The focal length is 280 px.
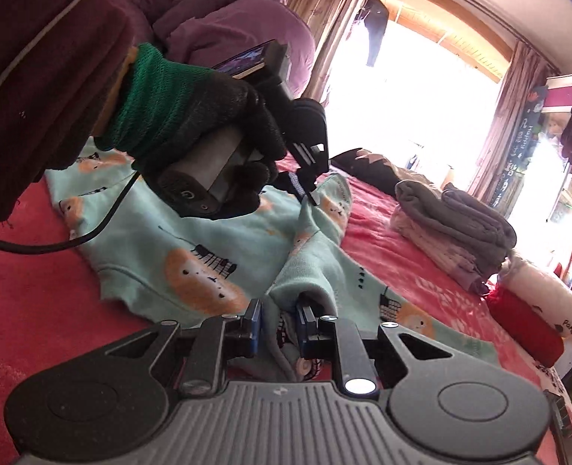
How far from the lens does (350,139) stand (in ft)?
10.90

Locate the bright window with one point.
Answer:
(406, 80)

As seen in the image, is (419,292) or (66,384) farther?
(419,292)

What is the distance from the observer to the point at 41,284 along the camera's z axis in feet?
0.40

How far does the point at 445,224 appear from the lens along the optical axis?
1.510 feet

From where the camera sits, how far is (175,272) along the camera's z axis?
180 millimetres

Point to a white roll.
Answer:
(544,294)

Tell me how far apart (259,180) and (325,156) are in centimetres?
10.0

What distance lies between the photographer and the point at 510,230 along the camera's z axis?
1.242 ft

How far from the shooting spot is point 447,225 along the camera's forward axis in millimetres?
455

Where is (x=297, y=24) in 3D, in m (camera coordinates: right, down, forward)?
(0.037, -0.591, 0.630)

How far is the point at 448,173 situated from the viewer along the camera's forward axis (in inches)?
121.45

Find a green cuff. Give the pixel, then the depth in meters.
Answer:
(153,105), 0.124 meters

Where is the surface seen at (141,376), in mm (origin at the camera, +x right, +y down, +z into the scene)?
(-35, 35, 54)

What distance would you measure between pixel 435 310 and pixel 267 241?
22.0 cm

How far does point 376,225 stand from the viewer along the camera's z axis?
1.622 feet

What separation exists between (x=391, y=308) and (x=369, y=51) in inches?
118.52

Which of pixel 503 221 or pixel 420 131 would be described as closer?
pixel 503 221

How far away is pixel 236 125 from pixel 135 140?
0.07 metres

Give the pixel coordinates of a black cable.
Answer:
[57,245]

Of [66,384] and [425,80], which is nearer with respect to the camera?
[66,384]
